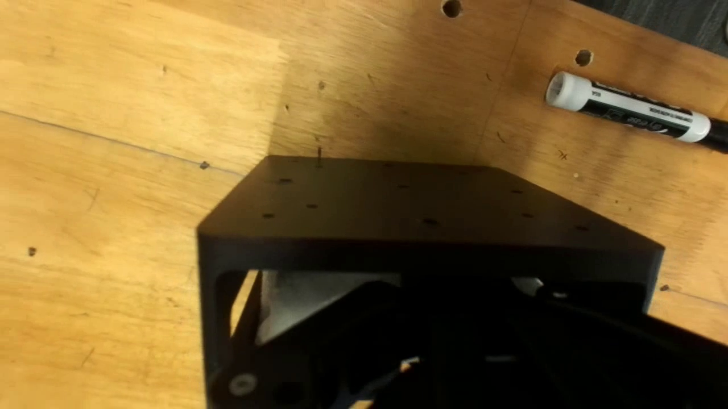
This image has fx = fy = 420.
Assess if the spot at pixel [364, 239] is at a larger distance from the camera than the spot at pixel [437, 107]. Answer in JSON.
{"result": false}
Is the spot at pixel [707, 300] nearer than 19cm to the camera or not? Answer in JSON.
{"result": false}
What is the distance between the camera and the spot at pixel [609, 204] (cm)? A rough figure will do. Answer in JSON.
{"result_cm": 26}
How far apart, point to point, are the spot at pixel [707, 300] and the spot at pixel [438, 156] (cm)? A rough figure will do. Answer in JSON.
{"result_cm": 22}
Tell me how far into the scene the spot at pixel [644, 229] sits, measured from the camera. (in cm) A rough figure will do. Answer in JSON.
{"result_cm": 27}
